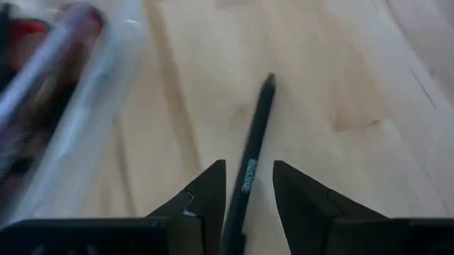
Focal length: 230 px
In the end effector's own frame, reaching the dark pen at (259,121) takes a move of 0.009 m to the right, 0.009 m up and 0.046 m forward.
